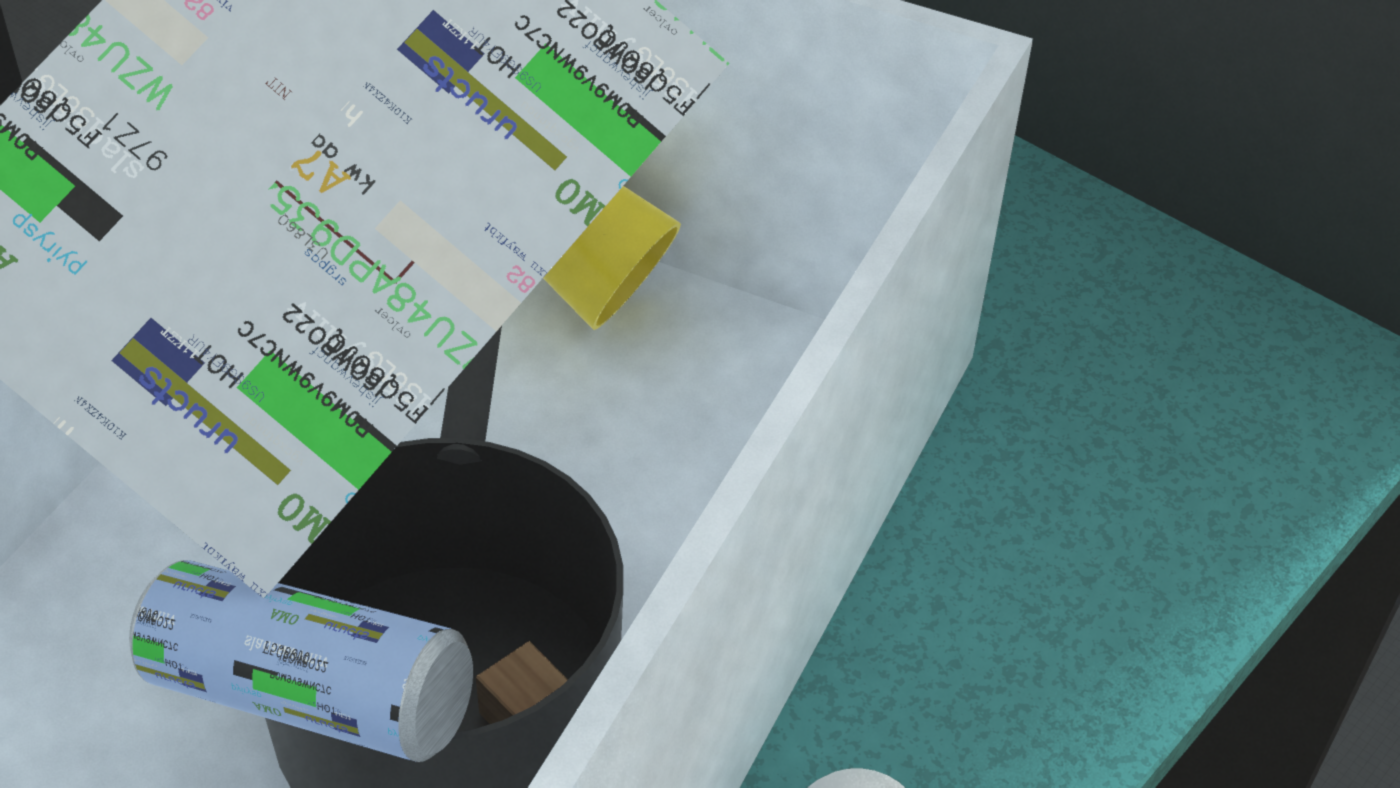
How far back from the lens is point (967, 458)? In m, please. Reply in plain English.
The camera is separated from point (967, 458) by 1.016 metres.
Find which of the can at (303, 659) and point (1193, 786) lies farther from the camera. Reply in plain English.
Out of the can at (303, 659) and point (1193, 786), the one further from the camera is point (1193, 786).
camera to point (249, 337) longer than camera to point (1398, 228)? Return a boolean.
false
